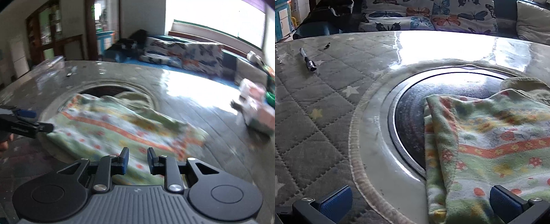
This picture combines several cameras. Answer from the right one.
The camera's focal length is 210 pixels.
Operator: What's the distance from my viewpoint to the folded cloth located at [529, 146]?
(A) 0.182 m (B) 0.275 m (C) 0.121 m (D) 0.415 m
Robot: A
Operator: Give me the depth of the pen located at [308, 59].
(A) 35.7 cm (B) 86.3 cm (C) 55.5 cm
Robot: A
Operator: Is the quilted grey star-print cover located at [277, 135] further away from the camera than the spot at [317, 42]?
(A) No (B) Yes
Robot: A
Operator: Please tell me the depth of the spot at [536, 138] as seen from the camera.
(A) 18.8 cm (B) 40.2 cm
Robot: A
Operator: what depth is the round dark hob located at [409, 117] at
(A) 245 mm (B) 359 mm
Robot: A
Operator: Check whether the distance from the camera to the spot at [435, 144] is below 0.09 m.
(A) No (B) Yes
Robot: A
